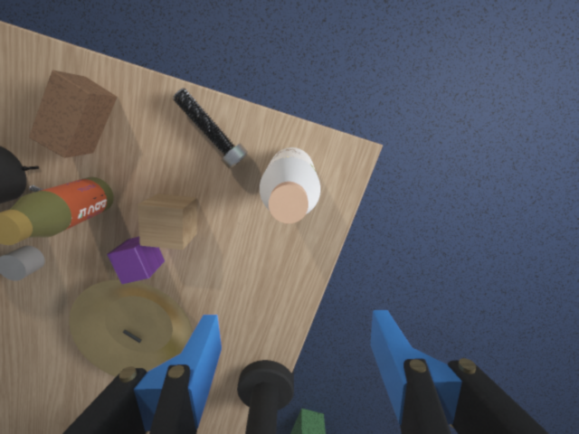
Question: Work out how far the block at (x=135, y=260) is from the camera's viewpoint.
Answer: 36 centimetres

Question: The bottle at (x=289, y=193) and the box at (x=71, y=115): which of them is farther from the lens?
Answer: The box

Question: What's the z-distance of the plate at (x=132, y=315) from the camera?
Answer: 44 centimetres

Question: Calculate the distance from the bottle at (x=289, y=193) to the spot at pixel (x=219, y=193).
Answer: 19 centimetres

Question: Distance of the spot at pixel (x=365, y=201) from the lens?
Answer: 115 centimetres

